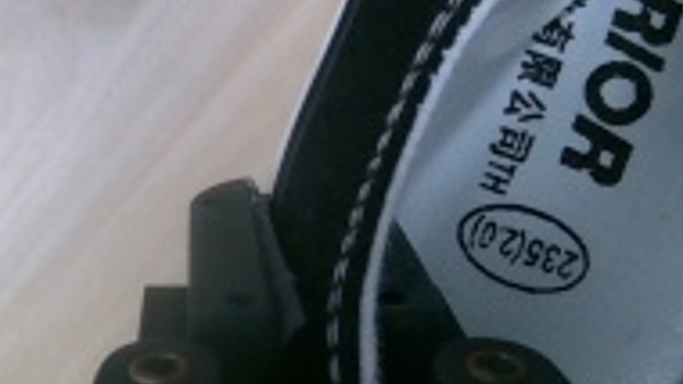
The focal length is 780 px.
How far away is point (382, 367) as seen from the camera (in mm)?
83

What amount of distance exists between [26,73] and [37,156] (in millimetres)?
30

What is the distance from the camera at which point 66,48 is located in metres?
0.265

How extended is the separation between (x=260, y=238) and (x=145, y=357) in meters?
0.030

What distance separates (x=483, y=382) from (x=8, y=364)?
0.250 meters

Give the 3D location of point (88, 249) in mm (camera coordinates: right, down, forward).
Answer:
(-93, 21, 275)

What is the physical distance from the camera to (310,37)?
0.905ft

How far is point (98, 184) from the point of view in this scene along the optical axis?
0.893ft

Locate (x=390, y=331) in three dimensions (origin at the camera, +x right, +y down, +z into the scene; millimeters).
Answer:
(5, 15, 83)

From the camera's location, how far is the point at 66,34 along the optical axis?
26.5 cm

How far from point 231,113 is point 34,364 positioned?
0.120 m

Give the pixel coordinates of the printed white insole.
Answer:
[594, 34]

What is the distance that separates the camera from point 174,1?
10.56 inches

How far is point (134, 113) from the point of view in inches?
10.67

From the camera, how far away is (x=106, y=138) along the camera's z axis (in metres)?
0.271
